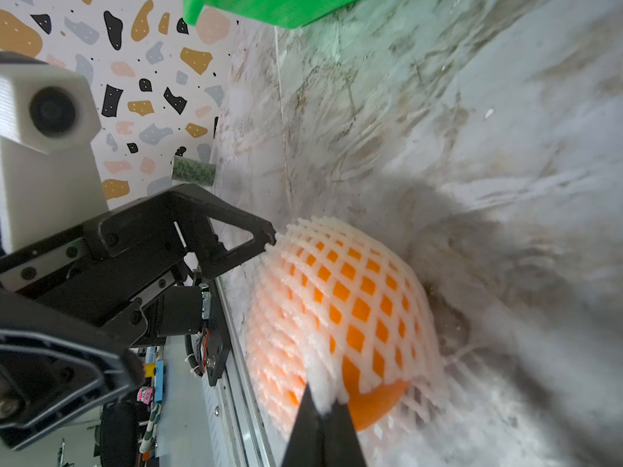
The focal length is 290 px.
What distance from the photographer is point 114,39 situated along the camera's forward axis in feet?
1.646

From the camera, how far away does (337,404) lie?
0.081m

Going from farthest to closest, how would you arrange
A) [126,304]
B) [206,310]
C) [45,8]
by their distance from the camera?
[45,8], [206,310], [126,304]

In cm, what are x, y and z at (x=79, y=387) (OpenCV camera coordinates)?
(-8.3, 5.2, 11.0)

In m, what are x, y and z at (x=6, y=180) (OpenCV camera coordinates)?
(-0.134, -0.022, 0.134)

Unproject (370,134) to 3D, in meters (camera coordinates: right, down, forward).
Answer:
(0.037, -0.057, 0.177)

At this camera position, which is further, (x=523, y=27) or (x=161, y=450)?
(x=161, y=450)

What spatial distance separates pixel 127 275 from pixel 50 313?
7.4 centimetres

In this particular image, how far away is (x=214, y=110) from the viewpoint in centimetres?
60.6

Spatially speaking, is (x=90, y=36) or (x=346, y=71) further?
(x=90, y=36)

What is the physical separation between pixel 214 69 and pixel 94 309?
539 mm

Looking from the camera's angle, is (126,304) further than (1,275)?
Yes

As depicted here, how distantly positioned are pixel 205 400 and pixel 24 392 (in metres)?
0.330

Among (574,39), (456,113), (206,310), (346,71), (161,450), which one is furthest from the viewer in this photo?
(161,450)

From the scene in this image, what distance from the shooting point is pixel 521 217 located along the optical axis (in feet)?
0.336

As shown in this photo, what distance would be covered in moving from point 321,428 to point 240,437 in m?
0.285

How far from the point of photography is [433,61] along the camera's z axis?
0.143 meters

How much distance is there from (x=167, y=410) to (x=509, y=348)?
732 mm

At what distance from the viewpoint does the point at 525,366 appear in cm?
9.7

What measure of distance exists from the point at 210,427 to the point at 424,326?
14.51 inches

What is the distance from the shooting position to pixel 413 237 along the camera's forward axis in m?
0.142

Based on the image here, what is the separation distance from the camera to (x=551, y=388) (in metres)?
0.091

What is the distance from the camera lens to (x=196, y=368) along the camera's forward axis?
455mm
